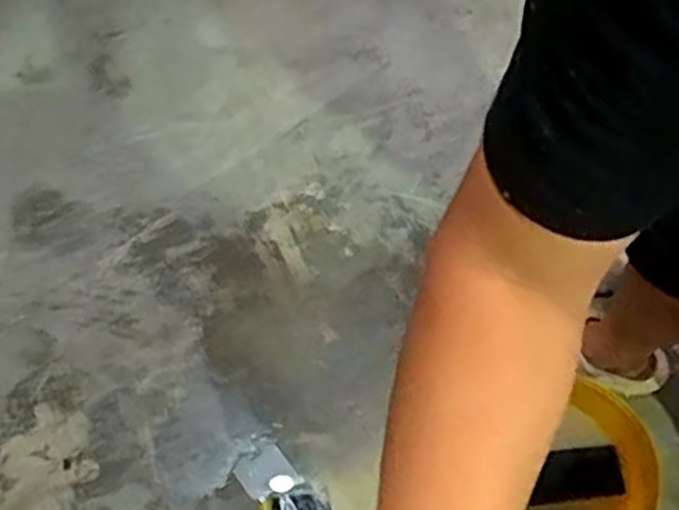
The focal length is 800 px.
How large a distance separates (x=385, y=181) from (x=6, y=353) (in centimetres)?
71.7

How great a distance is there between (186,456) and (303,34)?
0.820m

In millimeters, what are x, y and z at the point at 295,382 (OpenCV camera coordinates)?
(-72, 206, 1293)

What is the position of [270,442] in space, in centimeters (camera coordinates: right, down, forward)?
(-11.0, 29.7, 126.8)

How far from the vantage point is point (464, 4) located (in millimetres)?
1600

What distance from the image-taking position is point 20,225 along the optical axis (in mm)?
1399

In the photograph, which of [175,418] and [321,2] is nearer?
[175,418]

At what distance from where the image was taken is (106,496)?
1246 millimetres

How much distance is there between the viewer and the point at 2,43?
1546 mm

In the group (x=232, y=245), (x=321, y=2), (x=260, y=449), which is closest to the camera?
(x=260, y=449)

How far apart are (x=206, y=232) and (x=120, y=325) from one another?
0.221 metres

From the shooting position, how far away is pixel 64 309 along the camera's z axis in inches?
53.43

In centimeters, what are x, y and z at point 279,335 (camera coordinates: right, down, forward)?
(-9.9, 13.4, 133.0)

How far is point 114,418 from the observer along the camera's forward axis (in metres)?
1.296

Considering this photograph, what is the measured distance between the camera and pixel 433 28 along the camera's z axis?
5.181 ft

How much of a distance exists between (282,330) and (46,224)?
47.0 cm

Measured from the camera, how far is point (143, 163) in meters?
1.470

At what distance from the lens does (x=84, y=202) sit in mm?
1432

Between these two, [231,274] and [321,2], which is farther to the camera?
[321,2]

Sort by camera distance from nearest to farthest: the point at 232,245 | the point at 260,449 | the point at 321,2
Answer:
the point at 260,449 → the point at 232,245 → the point at 321,2

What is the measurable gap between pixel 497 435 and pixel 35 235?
1.165 meters

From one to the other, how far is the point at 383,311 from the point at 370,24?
589 mm

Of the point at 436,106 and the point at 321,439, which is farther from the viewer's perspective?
the point at 436,106
